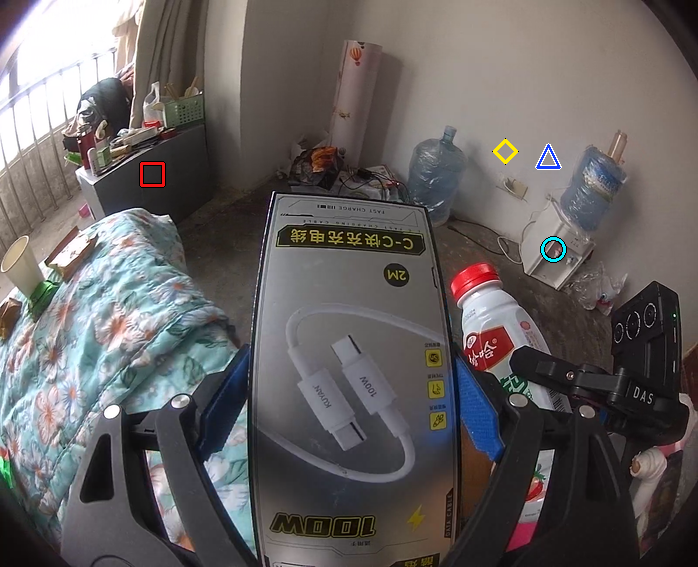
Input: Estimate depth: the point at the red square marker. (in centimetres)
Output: 79.1
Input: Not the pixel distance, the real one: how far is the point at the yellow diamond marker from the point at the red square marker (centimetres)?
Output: 163.7
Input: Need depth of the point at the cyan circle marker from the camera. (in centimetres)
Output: 103.9
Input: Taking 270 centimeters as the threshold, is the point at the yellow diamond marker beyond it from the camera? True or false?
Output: false
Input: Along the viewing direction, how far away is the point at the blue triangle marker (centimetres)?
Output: 99.3
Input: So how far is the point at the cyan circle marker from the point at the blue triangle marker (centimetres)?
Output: 48.7
